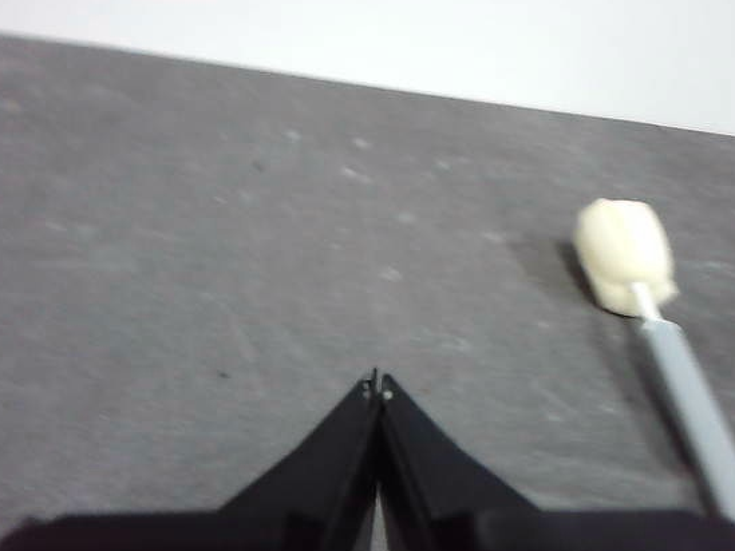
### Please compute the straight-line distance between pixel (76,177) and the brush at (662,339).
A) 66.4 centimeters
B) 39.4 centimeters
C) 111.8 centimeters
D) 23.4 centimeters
B

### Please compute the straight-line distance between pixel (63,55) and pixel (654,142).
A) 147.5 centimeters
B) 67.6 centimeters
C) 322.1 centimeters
B

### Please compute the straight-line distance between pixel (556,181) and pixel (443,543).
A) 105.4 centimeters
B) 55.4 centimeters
B

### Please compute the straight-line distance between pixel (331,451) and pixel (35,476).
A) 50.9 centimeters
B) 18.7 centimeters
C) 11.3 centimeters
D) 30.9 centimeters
B

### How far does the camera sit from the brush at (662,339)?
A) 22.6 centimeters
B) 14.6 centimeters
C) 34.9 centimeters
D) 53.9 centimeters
C

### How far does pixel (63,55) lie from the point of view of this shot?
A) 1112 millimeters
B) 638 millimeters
B

